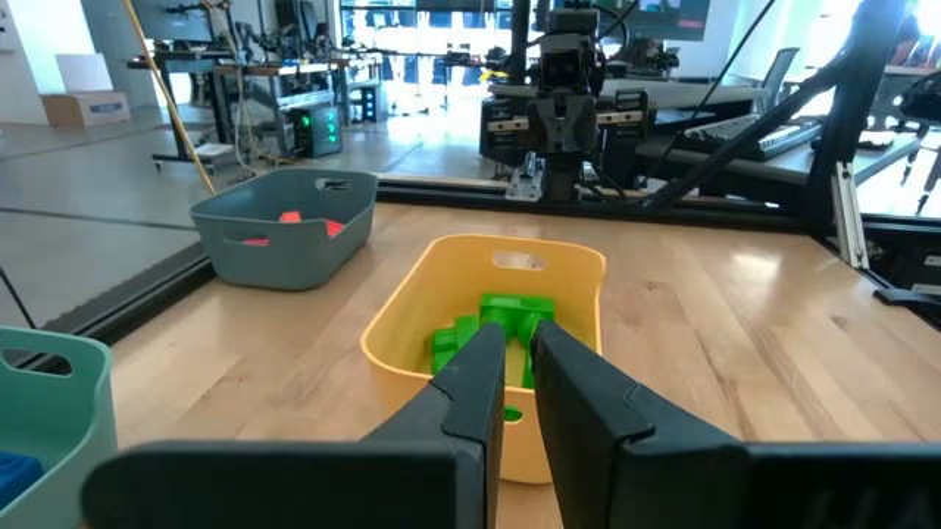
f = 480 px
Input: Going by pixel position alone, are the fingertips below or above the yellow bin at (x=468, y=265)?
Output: below
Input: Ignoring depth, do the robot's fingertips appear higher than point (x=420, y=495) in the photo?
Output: yes
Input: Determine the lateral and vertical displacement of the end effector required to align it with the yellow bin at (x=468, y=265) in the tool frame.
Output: 0.017 metres to the left; 0.086 metres down
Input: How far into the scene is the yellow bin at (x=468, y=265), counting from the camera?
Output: ~0.423 metres
